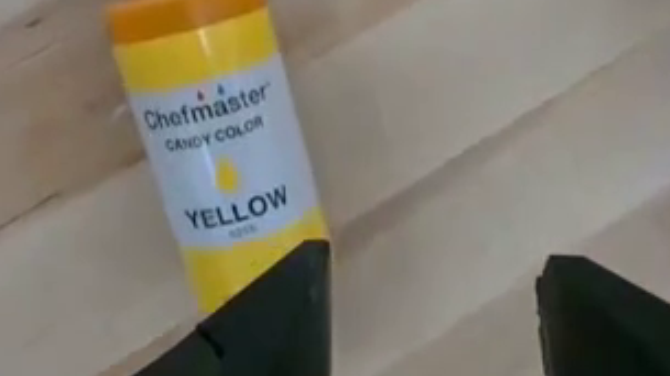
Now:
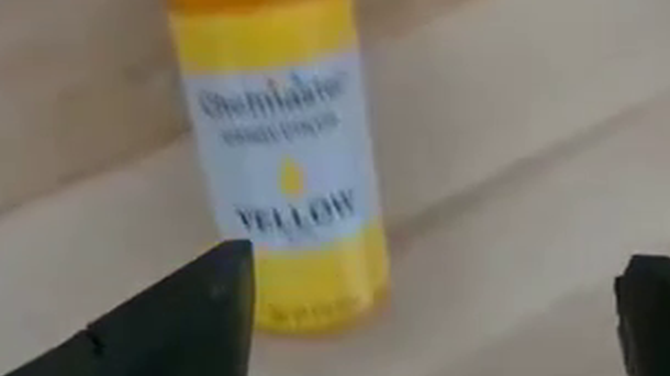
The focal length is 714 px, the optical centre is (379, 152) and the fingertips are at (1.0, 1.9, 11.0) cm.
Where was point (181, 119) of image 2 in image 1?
[138, 144]
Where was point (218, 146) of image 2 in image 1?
[163, 155]
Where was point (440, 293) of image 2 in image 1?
[394, 288]
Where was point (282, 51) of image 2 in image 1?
[209, 66]
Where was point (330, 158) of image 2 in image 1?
[260, 155]
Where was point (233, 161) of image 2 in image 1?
[176, 166]
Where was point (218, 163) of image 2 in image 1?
[165, 171]
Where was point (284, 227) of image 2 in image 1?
[225, 221]
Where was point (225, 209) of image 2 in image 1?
[175, 212]
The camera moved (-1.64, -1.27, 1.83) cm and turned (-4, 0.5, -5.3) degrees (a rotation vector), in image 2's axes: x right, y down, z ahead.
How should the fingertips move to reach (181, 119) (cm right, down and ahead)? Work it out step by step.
Same point in image 1: (138, 144)
Lens distortion: small
Without the rotation = (138, 144) rotated by (4, -0.5, 5.3) degrees = (134, 71)
Disparity in y = 71 - 119 = -48 px
Pixels from centre = 71 - 152 = -81 px
Depth = (focal length * move down - pixels from centre * move ahead) / disparity = (714 * (-1.27) - (-81) * 1.83) / (-48) = (-906.78 - (-148.23)) / (-48) = -758.55 / (-48) = 15.8 cm
Right of the camera = (x - centre x) * depth / focal length = (181 - 379) * 15.8 / 714 = -4.4 cm
Down from the camera = (y - centre y) * depth / focal length = (119 - 152) * 15.8 / 714 = -0.7 cm
Offset = (right, down, depth) - fingertips = (-4.4, -0.7, 15.8) - (1.0, 1.9, 11.0) = (-5.4, -2.6, 4.8) cm
Between the fingers? no
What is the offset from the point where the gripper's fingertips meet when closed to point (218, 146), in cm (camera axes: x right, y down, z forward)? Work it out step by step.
Same point in image 1: (163, 155)
Lens distortion: small
Without the rotation = (163, 155) rotated by (4, -0.5, 5.3) degrees = (158, 85)
Disparity in y = 85 - 146 = -61 px
Pixels from centre = 85 - 152 = -67 px
Depth = (focal length * move down - pixels from centre * move ahead) / disparity = (714 * (-1.27) - (-67) * 1.83) / (-61) = (-906.78 - (-122.61)) / (-61) = -784.17 / (-61) = 12.9 cm
Right of the camera = (x - centre x) * depth / focal length = (218 - 379) * 12.9 / 714 = -2.9 cm
Down from the camera = (y - centre y) * depth / focal length = (146 - 152) * 12.9 / 714 = -0.1 cm
Offset = (right, down, depth) - fingertips = (-2.9, -0.1, 12.9) - (1.0, 1.9, 11.0) = (-3.9, -2.0, 1.9) cm
Between the fingers? no
